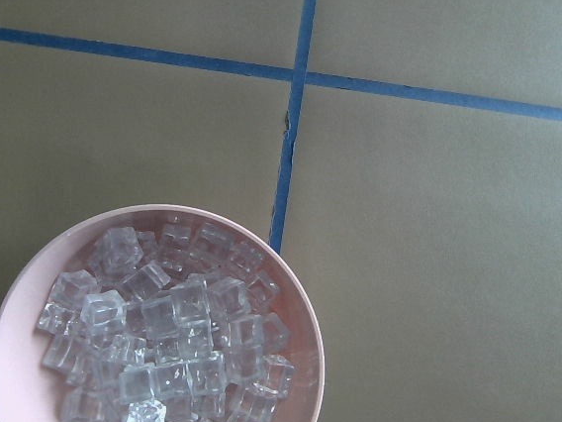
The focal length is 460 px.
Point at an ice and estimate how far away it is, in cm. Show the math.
Location: (275, 380)
Endpoints: (269, 392), (283, 356)
Size in pixels = √((283 − 269)² + (392 − 356)²) = 39 px
Real size ≈ 2.7 cm
Depth = focal length × real size ÷ size in pixels = 460 × 2.7 ÷ 39 = 31.8 cm
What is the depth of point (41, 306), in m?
0.312
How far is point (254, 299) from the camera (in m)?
0.318
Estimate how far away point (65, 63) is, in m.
0.369
